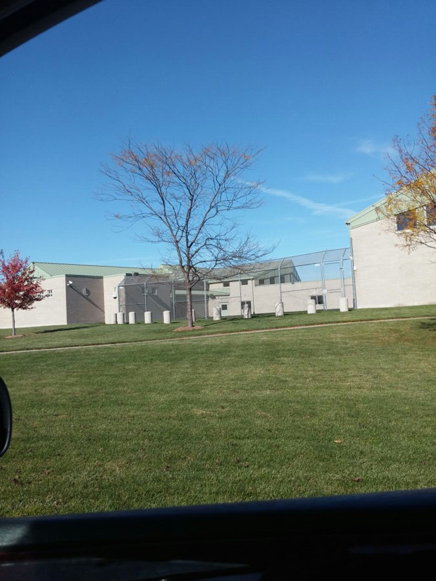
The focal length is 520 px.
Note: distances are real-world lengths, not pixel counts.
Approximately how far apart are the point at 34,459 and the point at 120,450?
921mm

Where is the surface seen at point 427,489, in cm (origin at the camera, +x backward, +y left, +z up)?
(-126, -51, -48)

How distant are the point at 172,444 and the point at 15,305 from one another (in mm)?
24169

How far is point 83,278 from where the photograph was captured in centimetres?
4159

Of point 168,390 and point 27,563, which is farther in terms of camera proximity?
point 168,390

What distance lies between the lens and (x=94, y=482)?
4.92m

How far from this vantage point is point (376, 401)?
804 cm

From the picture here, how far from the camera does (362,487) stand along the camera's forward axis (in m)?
4.57

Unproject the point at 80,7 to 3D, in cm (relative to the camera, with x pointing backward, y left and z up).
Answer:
(-146, 38, 79)

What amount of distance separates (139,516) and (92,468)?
14.6 feet

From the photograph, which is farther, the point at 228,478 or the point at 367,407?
the point at 367,407

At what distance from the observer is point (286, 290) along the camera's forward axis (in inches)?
1211

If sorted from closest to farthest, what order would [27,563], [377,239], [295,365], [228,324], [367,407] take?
1. [27,563]
2. [367,407]
3. [295,365]
4. [228,324]
5. [377,239]

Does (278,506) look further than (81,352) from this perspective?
No

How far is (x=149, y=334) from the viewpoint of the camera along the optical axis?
70.3ft

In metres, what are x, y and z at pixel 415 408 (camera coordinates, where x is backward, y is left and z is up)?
(-7.59, -2.85, -1.71)

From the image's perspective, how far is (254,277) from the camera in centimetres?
3186

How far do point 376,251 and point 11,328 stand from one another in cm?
2858

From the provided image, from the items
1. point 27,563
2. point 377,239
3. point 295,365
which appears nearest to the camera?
point 27,563

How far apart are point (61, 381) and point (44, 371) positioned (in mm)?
1639

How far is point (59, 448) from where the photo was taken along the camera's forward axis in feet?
19.9

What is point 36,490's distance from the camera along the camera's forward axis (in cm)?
473

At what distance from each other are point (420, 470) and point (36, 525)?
4619 mm
